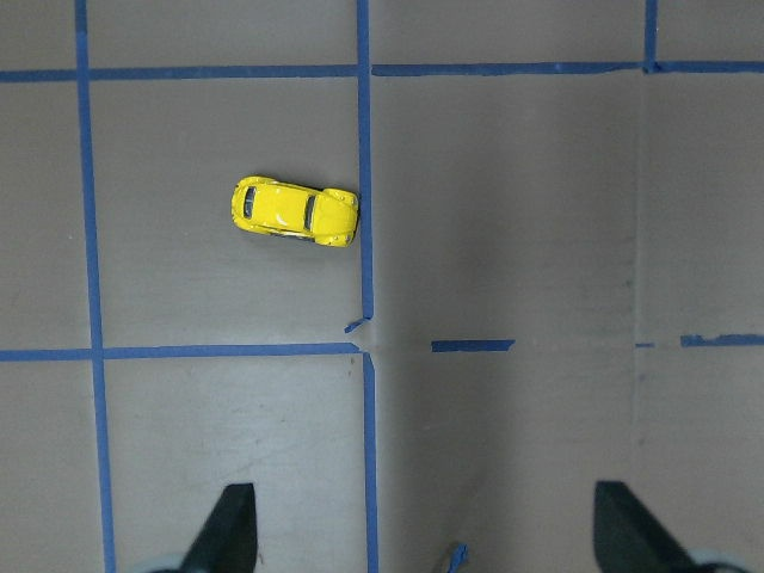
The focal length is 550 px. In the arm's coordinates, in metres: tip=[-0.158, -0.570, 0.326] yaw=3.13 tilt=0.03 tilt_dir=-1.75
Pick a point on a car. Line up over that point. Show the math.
Car: at (269, 205)
Where the gripper would land: (397, 324)
Offset right in the picture ~ -0.105 m
Offset up in the picture ~ 0.104 m
Picture right, in the arm's axes = (cos(yaw), sin(yaw)) = (cos(3.13), sin(3.13)) = (-1.000, 0.012)
Picture up, in the arm's axes = (-sin(yaw), cos(yaw)) = (-0.012, -1.000)
Move = offset right * picture right + offset up * picture up = -0.105 * (-1.000, 0.012) + 0.104 * (-0.012, -1.000) = (0.104, -0.105) m
Goal = tip + move = (-0.158, -0.570) + (0.104, -0.105) = (-0.054, -0.675) m
Distance to move = sqrt(0.104**2 + (-0.105)**2) = 0.148 m
Already lined up (within 0.02 m)? 0.148 >= 0.02, so no
